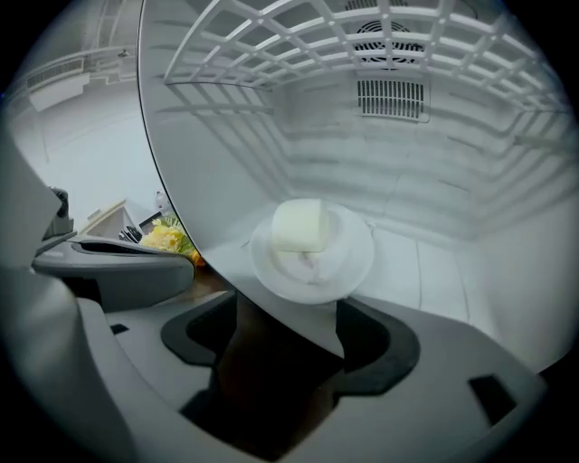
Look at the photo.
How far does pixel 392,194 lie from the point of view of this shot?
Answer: ~6.9 in.
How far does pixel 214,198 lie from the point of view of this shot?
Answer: ~6.4 in.
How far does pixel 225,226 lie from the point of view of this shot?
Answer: ~7.4 in.
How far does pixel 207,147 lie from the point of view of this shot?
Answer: ~5.3 in.
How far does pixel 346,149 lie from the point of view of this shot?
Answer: ~7.2 in.
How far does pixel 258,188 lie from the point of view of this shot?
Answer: ~8.6 in.
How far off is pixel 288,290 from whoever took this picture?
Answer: ~4.4 in.
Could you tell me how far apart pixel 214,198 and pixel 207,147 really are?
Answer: ~2.5 in.
